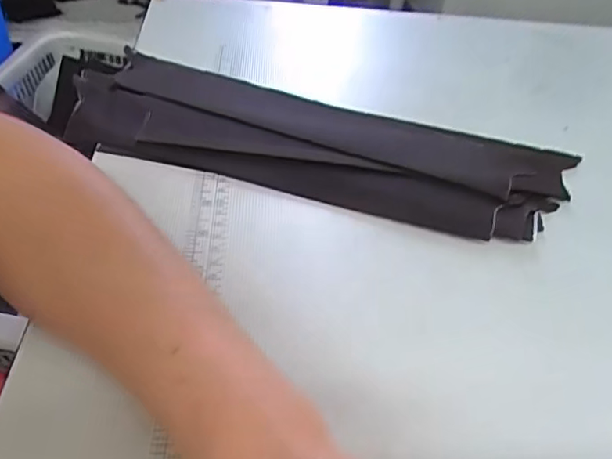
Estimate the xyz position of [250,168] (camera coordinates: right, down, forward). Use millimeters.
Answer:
(-35, -38, 342)

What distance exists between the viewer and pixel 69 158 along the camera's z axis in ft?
0.83

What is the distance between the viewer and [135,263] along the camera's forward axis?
222 mm

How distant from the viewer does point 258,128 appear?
372 millimetres

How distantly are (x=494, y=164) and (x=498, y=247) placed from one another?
0.08 metres

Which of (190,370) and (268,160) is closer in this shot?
(190,370)

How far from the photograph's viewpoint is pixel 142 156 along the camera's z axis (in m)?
0.34

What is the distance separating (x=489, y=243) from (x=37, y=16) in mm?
1662

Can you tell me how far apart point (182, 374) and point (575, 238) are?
0.27m

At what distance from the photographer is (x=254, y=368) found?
0.20 metres

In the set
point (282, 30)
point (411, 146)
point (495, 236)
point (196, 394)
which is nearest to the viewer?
point (196, 394)

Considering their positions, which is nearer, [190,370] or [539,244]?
[190,370]

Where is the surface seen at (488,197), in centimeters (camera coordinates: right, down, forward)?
(11.8, -2.0, 35.0)

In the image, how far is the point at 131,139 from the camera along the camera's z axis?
1.171 ft

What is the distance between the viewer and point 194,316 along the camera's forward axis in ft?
0.68

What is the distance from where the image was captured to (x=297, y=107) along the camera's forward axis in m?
0.41

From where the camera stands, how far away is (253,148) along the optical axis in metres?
0.36

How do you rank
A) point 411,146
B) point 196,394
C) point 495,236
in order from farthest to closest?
point 411,146 → point 495,236 → point 196,394

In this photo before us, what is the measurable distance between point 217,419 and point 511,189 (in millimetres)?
257

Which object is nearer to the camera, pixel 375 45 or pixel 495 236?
pixel 495 236

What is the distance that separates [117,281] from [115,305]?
1.0 cm

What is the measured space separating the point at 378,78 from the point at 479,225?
46.0cm

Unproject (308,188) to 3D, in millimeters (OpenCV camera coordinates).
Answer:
(2, -26, 339)
